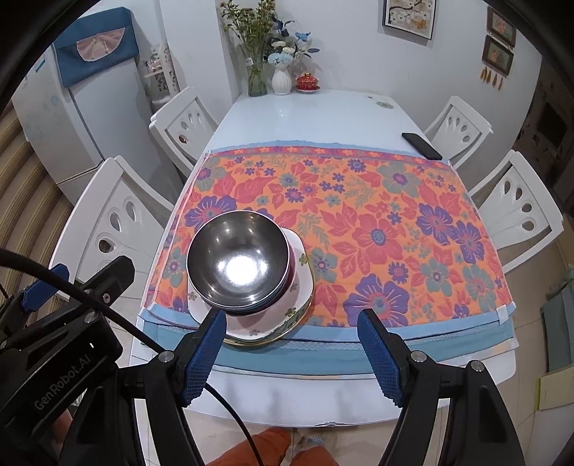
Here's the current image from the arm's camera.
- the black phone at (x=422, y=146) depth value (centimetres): 56.8
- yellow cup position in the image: No yellow cup visible
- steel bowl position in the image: (x=239, y=256)
